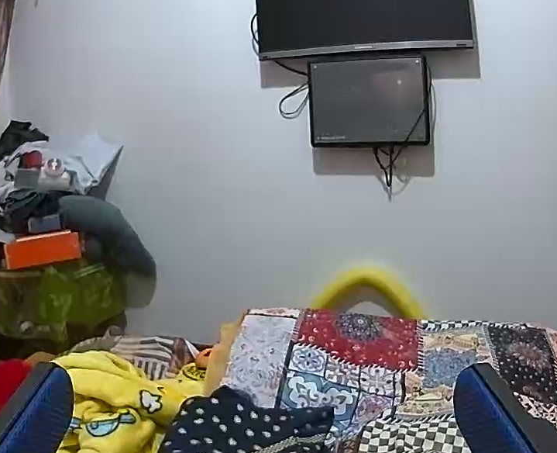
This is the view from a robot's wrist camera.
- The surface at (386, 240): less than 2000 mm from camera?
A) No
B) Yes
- B) Yes
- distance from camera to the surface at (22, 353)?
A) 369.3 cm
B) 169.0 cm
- B) 169.0 cm
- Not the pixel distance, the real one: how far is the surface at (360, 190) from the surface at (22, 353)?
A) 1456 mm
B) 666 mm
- A) 1456 mm
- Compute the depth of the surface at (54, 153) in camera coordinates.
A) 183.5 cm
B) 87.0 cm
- A) 183.5 cm
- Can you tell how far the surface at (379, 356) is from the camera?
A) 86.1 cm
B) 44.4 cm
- A) 86.1 cm
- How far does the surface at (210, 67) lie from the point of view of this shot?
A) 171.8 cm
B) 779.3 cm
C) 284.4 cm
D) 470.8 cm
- A) 171.8 cm
